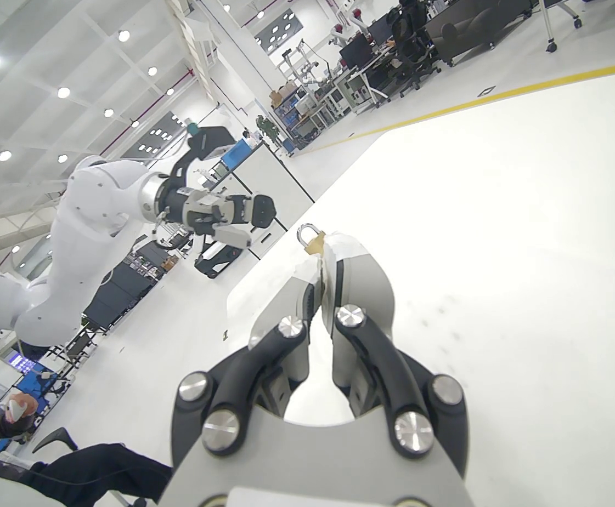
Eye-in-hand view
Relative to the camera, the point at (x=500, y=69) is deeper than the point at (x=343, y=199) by 160.1 cm.
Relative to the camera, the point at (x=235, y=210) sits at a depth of 39.7 cm.
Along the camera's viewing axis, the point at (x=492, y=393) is 15.1 cm out.
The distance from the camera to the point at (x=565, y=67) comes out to 150.7 cm.
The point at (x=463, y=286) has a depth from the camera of 21.7 cm.
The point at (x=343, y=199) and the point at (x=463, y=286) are 37.5 cm apart.
